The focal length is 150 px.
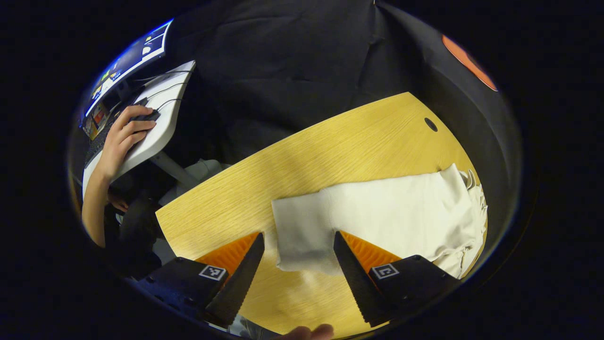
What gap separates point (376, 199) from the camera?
0.577ft

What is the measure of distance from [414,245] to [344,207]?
13.4 centimetres

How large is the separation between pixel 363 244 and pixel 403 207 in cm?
11.2

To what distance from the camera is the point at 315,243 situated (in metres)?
0.148

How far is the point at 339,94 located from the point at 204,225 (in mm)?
666

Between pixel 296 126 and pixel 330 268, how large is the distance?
735mm

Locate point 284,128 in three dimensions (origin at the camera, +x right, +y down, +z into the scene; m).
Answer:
(-0.085, -0.264, 0.764)

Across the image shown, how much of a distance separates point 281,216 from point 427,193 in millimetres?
232

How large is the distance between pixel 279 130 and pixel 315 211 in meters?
0.700

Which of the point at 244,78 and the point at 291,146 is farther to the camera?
the point at 244,78

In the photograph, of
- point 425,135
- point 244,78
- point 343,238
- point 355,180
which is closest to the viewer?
point 343,238

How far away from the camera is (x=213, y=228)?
5.53 inches

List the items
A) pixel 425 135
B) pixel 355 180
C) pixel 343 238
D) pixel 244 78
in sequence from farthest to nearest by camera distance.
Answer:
pixel 244 78 → pixel 425 135 → pixel 355 180 → pixel 343 238

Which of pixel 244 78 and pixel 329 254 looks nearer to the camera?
pixel 329 254

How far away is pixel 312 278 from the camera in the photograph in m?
0.130

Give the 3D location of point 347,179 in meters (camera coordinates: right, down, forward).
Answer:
(0.060, 0.010, 0.189)

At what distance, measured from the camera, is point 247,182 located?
6.75 inches

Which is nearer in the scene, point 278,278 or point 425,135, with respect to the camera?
point 278,278

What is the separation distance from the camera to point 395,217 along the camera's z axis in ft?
0.544

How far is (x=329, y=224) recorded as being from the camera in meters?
0.159

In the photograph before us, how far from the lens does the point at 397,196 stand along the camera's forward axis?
180 millimetres

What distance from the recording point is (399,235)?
0.504 ft

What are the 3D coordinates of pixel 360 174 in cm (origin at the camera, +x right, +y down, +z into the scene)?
(8.2, 0.4, 19.5)
